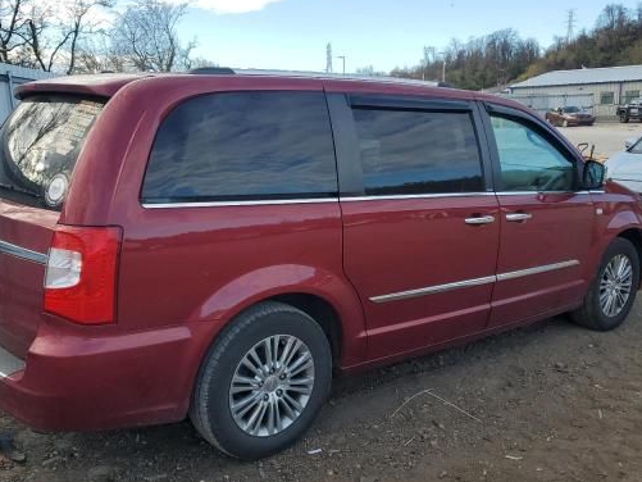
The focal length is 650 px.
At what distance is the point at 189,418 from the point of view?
3.32 metres

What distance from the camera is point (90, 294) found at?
2493 millimetres

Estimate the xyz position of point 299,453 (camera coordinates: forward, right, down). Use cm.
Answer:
(324, -11, 107)

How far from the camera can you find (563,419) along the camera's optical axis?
145 inches

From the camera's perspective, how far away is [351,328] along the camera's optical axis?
337 centimetres

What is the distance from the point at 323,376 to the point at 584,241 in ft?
8.09

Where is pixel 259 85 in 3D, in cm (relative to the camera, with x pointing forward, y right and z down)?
(309, -29, -74)

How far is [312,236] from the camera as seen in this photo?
3.09m

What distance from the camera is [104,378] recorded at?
2565 millimetres

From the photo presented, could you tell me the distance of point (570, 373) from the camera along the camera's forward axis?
4342mm

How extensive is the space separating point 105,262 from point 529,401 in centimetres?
267

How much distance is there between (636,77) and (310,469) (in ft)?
252

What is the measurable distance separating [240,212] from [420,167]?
1.25m

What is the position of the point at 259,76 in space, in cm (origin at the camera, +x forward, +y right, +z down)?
(316, -30, -80)

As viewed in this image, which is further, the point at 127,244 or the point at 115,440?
the point at 115,440

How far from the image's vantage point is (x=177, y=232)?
2654mm

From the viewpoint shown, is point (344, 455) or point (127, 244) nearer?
point (127, 244)

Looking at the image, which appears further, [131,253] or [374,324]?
[374,324]

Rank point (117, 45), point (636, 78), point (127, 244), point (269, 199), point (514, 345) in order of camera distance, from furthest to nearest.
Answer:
point (636, 78), point (117, 45), point (514, 345), point (269, 199), point (127, 244)

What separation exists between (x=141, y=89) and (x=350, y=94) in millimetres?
1142

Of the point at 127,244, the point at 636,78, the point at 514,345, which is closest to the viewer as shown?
the point at 127,244

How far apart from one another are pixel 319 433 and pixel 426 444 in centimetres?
56

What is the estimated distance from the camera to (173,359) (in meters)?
2.71
